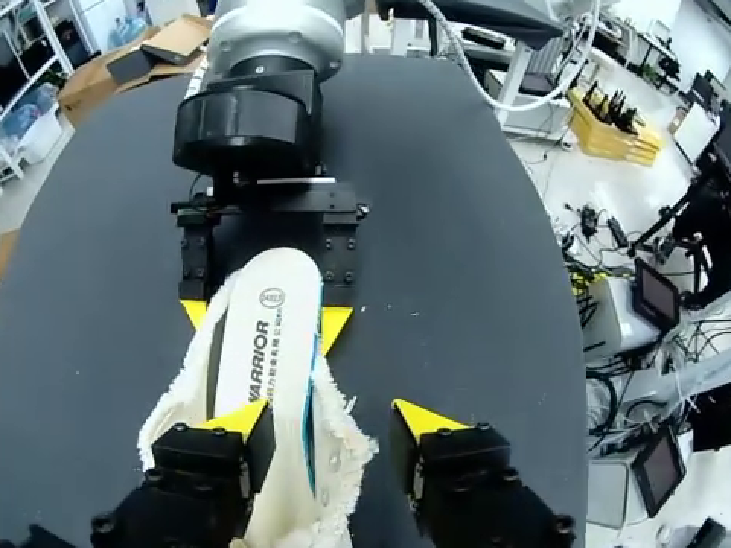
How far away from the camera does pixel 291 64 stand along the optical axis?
163mm

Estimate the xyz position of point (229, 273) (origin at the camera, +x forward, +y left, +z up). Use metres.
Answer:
(0.244, 0.109, 0.001)

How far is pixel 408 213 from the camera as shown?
11.02 inches

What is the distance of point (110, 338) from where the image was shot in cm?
21.1

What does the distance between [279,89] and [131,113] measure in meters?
0.41

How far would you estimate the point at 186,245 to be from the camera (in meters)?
0.20

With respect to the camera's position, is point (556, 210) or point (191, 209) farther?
point (556, 210)

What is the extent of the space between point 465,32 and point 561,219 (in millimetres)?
1263

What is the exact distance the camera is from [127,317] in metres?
0.22

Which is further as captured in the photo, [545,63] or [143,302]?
[545,63]

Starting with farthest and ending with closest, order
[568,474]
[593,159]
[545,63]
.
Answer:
[593,159]
[545,63]
[568,474]

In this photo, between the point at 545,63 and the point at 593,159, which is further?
the point at 593,159

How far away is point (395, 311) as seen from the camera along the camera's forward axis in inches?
9.38

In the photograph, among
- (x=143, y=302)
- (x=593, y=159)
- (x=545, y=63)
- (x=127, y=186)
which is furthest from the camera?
(x=593, y=159)

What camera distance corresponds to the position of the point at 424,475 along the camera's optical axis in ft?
0.24

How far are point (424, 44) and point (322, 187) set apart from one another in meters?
2.08

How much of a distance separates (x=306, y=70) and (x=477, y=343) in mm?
219

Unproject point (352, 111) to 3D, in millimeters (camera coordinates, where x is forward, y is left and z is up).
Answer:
(347, 12, 192)

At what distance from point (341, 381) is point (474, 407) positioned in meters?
0.10

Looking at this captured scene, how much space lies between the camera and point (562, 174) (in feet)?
4.77

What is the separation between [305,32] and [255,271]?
15.4 centimetres

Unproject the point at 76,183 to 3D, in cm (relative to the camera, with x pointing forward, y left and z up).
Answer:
(29.6, 39.0, 13.3)

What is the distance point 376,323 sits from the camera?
0.23 m
